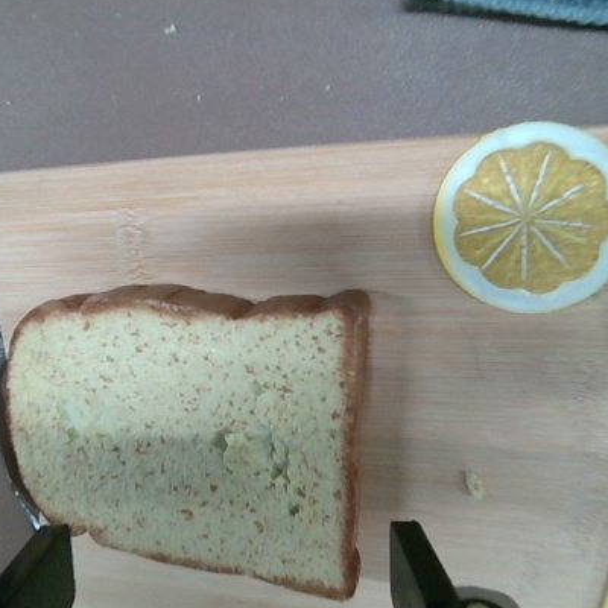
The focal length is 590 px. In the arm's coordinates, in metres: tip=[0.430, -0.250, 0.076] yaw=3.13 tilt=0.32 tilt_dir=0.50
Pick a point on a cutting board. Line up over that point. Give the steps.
Cutting board: pixel (522, 402)
Spot straight below the gripper: (279, 450)
Error right in the image ≈ 0.082 m
Error up in the image ≈ 0.021 m
Image right, in the arm's axes = (cos(yaw), sin(yaw)) = (cos(3.13), sin(3.13)) = (-1.000, 0.012)
Image up, in the arm's axes = (-sin(yaw), cos(yaw)) = (-0.012, -1.000)
Move = error right × image right + error up × image up = 0.082 × (-1.000, 0.012) + 0.021 × (-0.012, -1.000) = (-0.082, -0.020) m
Goal = tip + move = (0.430, -0.250) + (-0.082, -0.020) = (0.348, -0.270) m
Length of the move = √((-0.082)² + (-0.020)²) = 0.084 m
Lined up before moving (within 0.02 m)? 0.084 ≥ 0.02, so no
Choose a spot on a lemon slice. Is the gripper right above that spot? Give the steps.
Lemon slice: pixel (535, 213)
Spot straight below the gripper: (279, 450)
Error right in the image ≈ 0.079 m
Error up in the image ≈ 0.084 m
Image right, in the arm's axes = (cos(yaw), sin(yaw)) = (cos(3.13), sin(3.13)) = (-1.000, 0.012)
Image up, in the arm's axes = (-sin(yaw), cos(yaw)) = (-0.012, -1.000)
Move = error right × image right + error up × image up = 0.079 × (-1.000, 0.012) + 0.084 × (-0.012, -1.000) = (-0.080, -0.083) m
Goal = tip + move = (0.430, -0.250) + (-0.080, -0.083) = (0.350, -0.333) m
Length of the move = √((-0.080)² + (-0.083)²) = 0.115 m
Lined up (within 0.02 m)? 0.115 ≥ 0.02, so no
